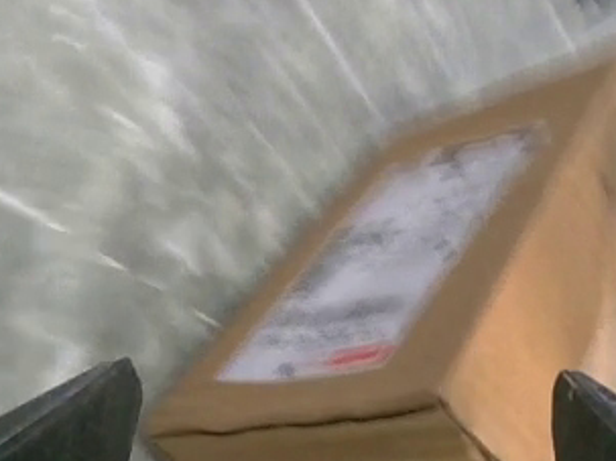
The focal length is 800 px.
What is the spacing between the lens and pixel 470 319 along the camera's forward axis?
0.193 metres

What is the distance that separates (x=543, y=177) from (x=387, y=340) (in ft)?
0.233

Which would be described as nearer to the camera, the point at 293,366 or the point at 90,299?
the point at 293,366

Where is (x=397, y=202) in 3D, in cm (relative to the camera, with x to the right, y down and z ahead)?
(3.4, -1.0, 30.1)

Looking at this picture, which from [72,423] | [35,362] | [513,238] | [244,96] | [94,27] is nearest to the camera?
[72,423]

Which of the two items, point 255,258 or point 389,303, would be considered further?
point 255,258

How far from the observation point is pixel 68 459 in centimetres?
12.0

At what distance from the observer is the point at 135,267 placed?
0.295 meters

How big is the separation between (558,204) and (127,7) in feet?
0.639

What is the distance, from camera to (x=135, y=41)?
327 millimetres

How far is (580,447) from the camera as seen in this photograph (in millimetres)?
127

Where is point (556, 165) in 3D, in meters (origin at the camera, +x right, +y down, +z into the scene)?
(0.075, -0.020, 0.238)

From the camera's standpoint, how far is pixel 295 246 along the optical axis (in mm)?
334

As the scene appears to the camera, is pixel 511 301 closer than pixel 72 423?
No

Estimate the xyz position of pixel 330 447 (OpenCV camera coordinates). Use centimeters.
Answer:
(0.6, 5.7, 20.6)

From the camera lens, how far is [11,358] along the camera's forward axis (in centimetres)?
25.8

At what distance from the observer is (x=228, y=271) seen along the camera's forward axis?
0.320 m

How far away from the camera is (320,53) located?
39.2cm

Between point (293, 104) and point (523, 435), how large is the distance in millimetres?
222

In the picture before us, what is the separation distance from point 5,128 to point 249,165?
100 mm

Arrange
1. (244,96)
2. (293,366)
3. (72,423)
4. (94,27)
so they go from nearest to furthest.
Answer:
(72,423), (293,366), (94,27), (244,96)

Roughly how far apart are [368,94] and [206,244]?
13.5cm

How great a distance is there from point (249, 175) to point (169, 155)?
37mm
